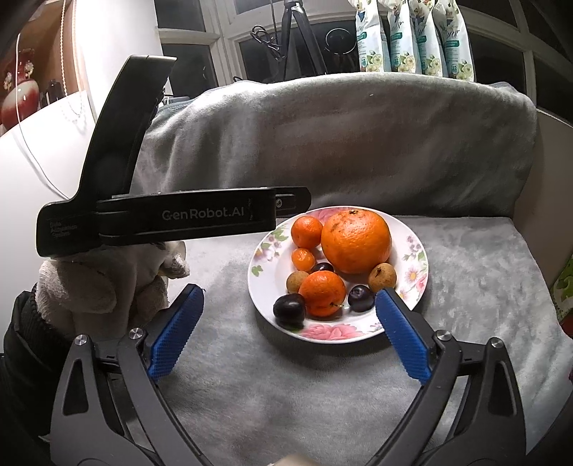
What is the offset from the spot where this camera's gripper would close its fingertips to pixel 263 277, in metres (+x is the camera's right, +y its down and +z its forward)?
(-0.026, 0.015, 0.084)

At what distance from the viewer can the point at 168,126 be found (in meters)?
0.302

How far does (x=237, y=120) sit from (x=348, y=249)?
221 mm

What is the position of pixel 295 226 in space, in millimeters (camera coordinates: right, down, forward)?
(8, 0, 240)

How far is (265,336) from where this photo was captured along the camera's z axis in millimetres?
182

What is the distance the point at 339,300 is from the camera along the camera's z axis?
173 mm

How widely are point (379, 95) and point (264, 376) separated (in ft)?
1.004

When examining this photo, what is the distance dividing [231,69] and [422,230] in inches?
42.34

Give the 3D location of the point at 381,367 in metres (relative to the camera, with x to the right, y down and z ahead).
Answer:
(0.073, 0.110, 0.135)

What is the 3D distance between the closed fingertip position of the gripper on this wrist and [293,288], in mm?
74

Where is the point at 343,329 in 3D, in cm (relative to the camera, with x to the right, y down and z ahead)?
(4.3, 8.0, 15.3)

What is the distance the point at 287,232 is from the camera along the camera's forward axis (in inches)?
10.42

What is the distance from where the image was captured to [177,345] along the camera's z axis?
0.077 metres

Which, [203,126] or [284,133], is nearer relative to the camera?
[284,133]

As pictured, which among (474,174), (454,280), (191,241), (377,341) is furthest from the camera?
(191,241)

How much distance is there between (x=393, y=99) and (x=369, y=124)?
4.5 centimetres

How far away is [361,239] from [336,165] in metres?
0.129

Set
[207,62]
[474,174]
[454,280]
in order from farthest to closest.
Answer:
[207,62], [474,174], [454,280]

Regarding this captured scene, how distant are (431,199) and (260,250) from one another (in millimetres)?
237

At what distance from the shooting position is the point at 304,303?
164 millimetres

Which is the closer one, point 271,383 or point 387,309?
point 387,309

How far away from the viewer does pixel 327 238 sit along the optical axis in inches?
8.19

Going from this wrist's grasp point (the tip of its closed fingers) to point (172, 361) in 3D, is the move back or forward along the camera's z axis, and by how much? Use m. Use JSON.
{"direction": "back", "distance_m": 0.059}

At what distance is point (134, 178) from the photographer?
0.403 m

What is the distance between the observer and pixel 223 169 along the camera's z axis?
0.333 meters

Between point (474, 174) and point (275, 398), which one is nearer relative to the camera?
point (275, 398)

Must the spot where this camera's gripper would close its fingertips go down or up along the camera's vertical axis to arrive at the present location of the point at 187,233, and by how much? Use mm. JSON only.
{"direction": "up", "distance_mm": 34}
